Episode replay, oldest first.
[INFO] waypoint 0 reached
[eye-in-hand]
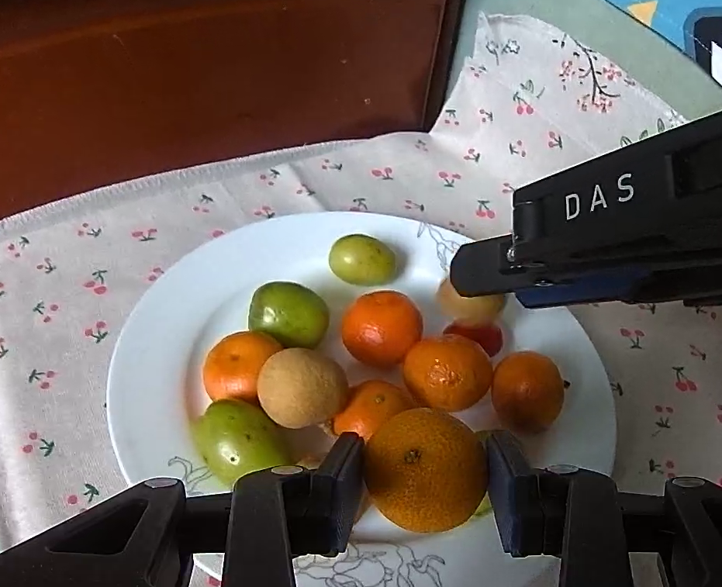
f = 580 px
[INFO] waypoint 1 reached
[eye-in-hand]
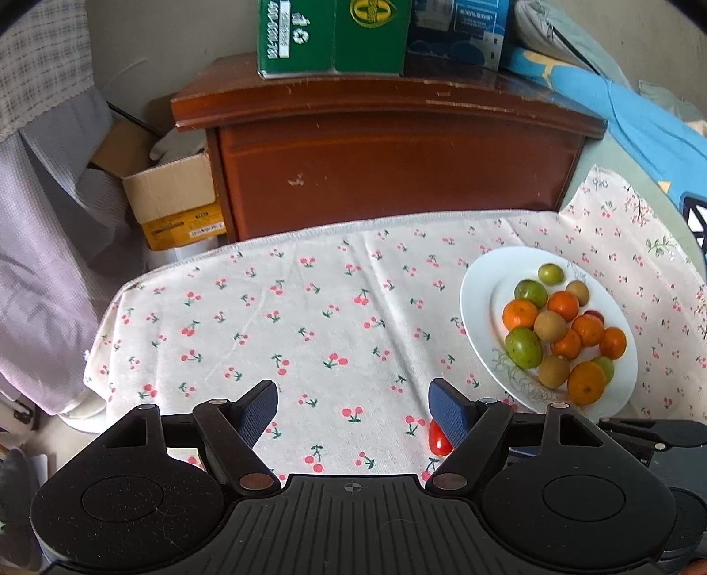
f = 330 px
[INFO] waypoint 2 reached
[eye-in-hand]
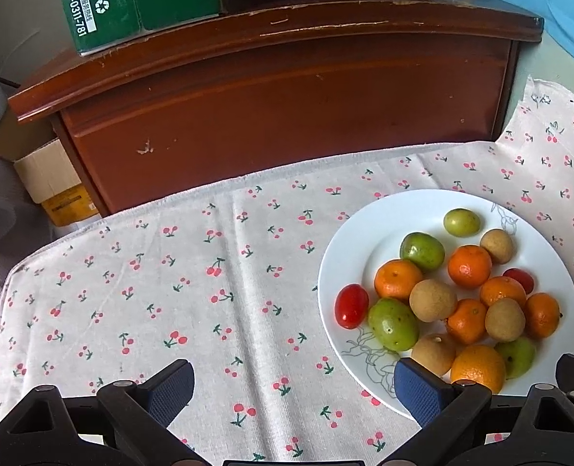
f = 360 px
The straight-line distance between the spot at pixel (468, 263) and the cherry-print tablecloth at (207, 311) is 192 mm.
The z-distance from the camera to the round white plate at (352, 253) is 266 mm.
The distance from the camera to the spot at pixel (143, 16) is 207 mm.
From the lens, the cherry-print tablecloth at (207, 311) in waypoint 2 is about 257 mm away.
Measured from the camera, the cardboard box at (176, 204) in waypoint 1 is 376 mm away.
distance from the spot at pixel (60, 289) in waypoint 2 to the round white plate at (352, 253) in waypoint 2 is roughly 264 mm
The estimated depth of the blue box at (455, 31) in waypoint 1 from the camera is 362 mm.
